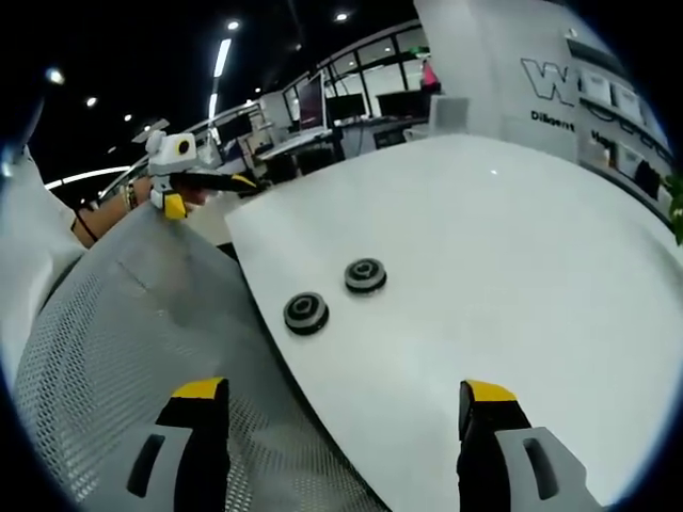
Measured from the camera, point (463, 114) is 123.8 centimetres away.
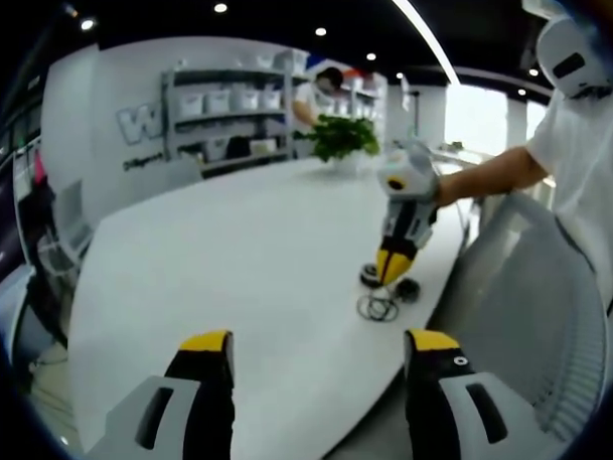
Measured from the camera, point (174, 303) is 28.4 centimetres away.
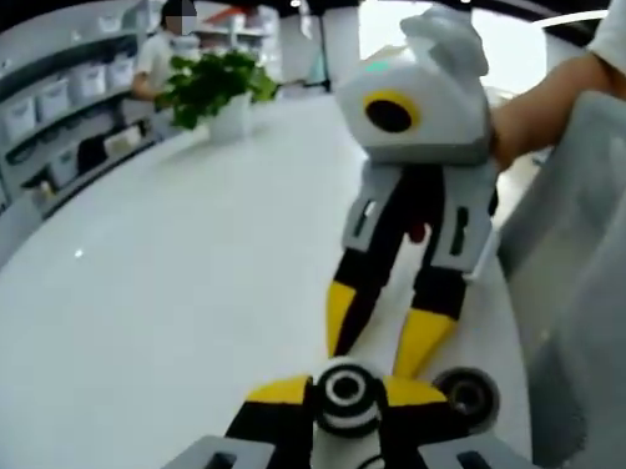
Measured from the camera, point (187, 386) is 14.1 centimetres away.
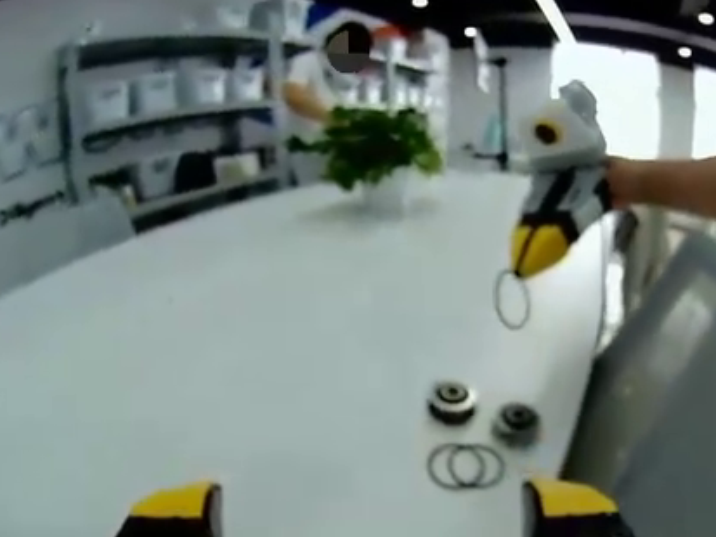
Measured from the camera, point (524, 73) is 426.1 centimetres away.
